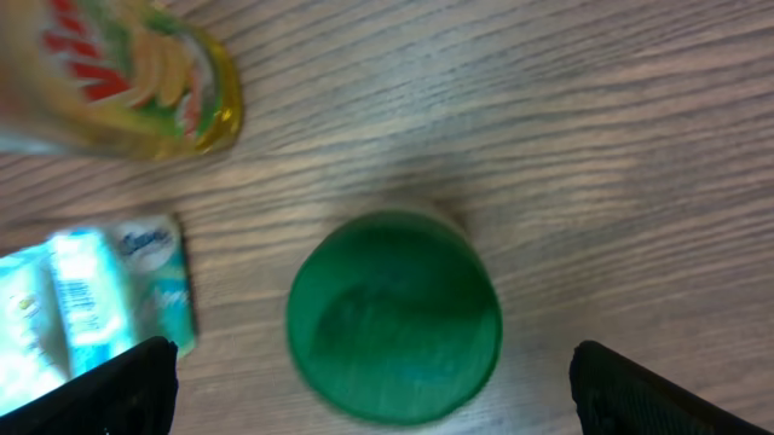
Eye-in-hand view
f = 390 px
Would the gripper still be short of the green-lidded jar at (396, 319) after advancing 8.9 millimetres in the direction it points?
yes
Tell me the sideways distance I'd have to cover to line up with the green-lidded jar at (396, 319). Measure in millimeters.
right 4
